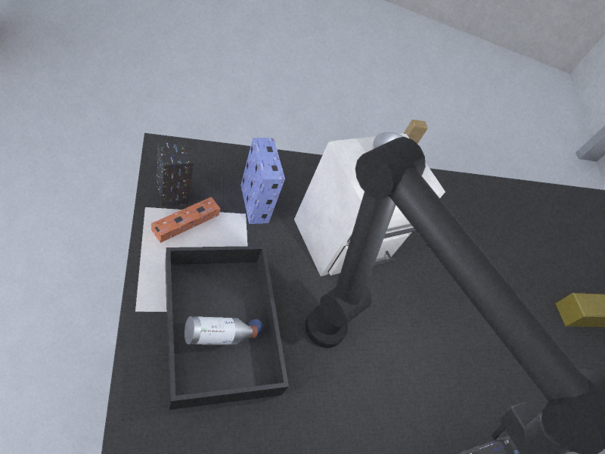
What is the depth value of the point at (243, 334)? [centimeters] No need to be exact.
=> 108 centimeters
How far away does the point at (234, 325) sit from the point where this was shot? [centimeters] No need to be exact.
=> 107 centimeters
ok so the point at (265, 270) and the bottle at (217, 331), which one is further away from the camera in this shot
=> the point at (265, 270)
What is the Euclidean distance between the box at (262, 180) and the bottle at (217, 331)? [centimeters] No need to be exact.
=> 41 centimeters
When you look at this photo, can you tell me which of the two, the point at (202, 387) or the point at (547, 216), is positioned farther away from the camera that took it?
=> the point at (547, 216)
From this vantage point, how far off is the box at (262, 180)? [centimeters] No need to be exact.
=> 121 centimeters
